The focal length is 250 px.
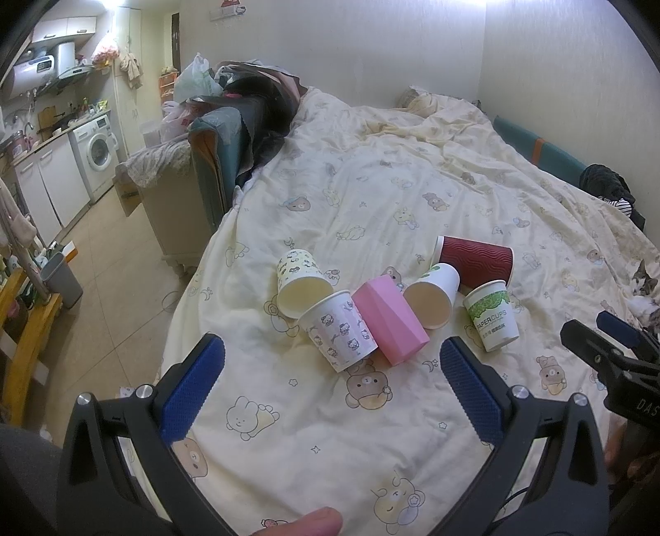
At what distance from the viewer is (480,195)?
61.3 centimetres

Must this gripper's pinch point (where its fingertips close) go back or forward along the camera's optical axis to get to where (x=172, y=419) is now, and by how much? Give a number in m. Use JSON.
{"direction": "back", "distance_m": 0.072}

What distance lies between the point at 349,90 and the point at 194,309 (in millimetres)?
1574

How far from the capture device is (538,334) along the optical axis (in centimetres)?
30.4

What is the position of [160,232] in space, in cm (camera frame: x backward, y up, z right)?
(-82.2, 12.4, -66.6)

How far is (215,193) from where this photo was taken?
51.0 centimetres

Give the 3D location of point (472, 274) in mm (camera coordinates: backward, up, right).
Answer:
(-344, -15, 215)

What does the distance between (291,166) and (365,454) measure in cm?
58.9

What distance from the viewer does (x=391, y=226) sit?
1.569 feet

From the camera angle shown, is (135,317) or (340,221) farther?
(135,317)

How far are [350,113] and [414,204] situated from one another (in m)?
0.832

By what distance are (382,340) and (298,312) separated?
110 mm

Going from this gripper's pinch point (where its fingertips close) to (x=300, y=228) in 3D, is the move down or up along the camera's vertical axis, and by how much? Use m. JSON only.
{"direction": "up", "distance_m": 0.095}

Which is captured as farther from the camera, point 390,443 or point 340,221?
point 340,221

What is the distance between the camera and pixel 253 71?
3.017 ft

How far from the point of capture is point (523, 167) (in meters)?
0.761

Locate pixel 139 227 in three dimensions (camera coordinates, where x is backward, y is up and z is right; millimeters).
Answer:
(-1301, 243, -1252)

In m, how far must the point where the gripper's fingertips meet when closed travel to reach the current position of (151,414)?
0.096

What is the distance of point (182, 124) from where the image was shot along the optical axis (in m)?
0.651

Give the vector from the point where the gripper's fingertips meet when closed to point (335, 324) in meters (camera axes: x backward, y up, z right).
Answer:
(-0.121, -0.026, 0.004)

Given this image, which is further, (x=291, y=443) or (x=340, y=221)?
(x=340, y=221)

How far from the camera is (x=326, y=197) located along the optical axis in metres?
0.514

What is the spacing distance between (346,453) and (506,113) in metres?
1.871

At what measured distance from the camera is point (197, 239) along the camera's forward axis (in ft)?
2.687

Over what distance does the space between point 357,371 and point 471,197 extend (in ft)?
1.859

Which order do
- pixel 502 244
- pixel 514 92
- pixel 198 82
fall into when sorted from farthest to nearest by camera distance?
pixel 514 92 → pixel 198 82 → pixel 502 244

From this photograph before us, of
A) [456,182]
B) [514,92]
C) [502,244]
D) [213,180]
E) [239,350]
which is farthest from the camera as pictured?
[514,92]
